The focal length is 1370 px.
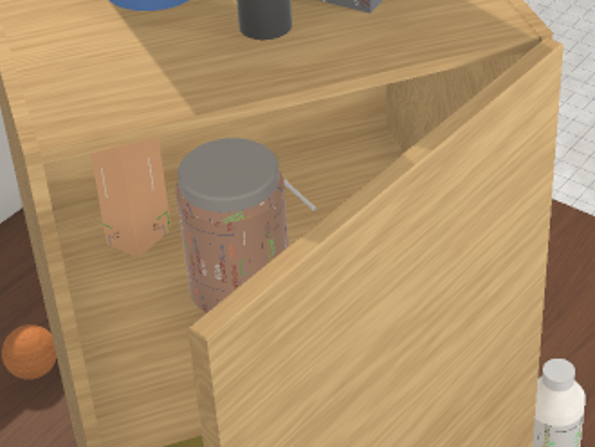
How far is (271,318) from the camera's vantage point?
2.453 ft

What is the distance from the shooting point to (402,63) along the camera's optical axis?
2.907 ft

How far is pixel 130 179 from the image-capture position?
3.691 ft

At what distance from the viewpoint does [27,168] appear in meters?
0.839

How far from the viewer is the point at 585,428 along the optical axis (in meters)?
1.381

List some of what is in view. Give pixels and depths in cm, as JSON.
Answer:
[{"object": "jar", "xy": [229, 215], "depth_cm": 103.9}, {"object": "cylinder", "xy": [264, 0], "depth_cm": 89.6}]

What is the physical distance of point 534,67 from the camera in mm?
877

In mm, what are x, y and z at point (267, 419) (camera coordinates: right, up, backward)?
(-17, -111, -789)

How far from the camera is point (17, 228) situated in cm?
166.5

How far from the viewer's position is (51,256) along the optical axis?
2.911ft
